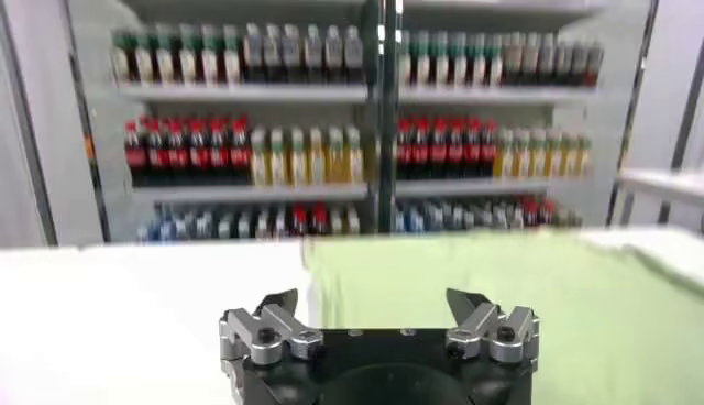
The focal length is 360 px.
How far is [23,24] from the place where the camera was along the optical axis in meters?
1.290
